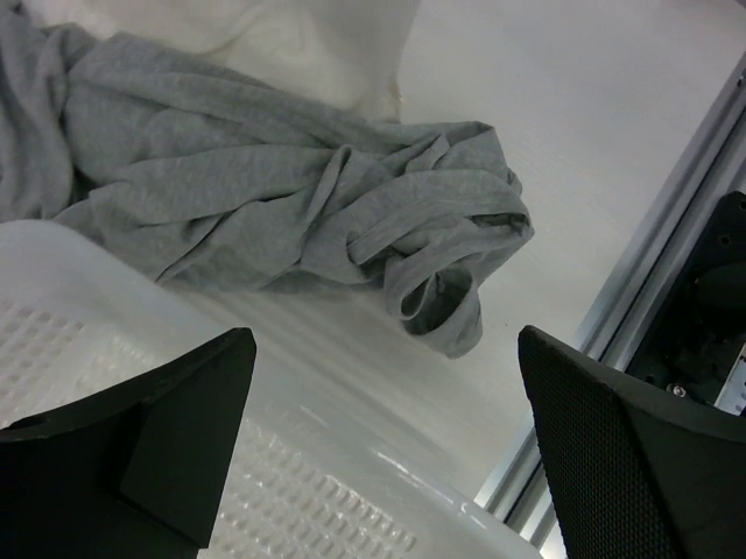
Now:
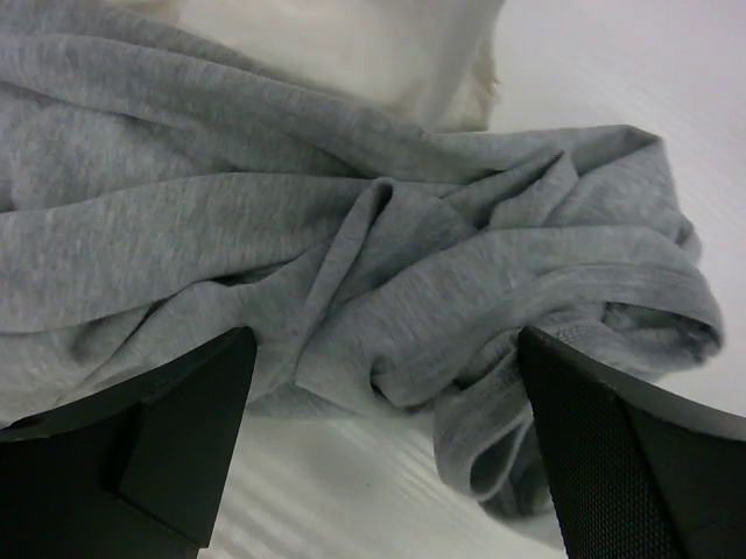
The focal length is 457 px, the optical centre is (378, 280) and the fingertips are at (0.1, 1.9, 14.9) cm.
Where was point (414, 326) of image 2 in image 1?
[368, 218]
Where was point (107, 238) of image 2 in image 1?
[204, 174]
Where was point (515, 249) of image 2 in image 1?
[419, 181]
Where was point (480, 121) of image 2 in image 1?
[396, 117]
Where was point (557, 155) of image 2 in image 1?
[438, 135]
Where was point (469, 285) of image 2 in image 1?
[396, 199]
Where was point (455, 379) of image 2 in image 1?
[392, 245]
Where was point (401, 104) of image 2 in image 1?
[353, 108]
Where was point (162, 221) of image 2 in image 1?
[231, 168]
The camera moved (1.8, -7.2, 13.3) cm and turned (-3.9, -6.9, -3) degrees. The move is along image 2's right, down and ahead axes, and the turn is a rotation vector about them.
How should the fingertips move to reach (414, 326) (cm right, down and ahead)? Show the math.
In image 1: (368, 218)
Lens distortion: small
Corrected for the turn = (368, 218) rotated by (3.9, 6.9, 3) degrees = (428, 187)
Disparity in y = 187 − 326 = -139 px
Pixels from centre = 187 − 280 = -93 px
Depth = (focal length × move down − pixels from centre × move ahead) / disparity = (457 × (-7.2) − (-93) × 13.3) / (-139) = (-3290.4 − (-1236.9)) / (-139) = -2053.5 / (-139) = 14.8 cm
Right of the camera = (x − centre x) × depth / focal length = (414 − 378) × 14.8 / 457 = 1.2 cm
Down from the camera = (y − centre y) × depth / focal length = (326 − 280) × 14.8 / 457 = 1.5 cm
Offset = (right, down, depth) − fingertips = (1.2, 1.5, 14.8) − (0.1, 1.9, 14.9) = (1.1, -0.4, -0.1) cm
Between the fingers? yes
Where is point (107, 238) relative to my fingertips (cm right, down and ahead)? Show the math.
In image 1: (204, 174)
Lens distortion: small
Corrected for the turn = (204, 174) rotated by (3.9, 6.9, 3) degrees = (268, 138)
Disparity in x = 268 − 107 = 161 px
Pixels from centre = 268 − 378 = -110 px
Depth = (focal length × move right − pixels from centre × move ahead) / disparity = (457 × 1.8 − (-110) × 13.3) / 161 = (822.6 − (-1463)) / 161 = 2285.6 / 161 = 14.2 cm
Right of the camera = (x − centre x) × depth / focal length = (107 − 378) × 14.2 / 457 = -8.4 cm
Down from the camera = (y − centre y) × depth / focal length = (238 − 280) × 14.2 / 457 = -1.3 cm
Offset = (right, down, depth) − fingertips = (-8.4, -1.3, 14.2) − (0.1, 1.9, 14.9) = (-8.5, -3.2, -0.7) cm
Between the fingers? no
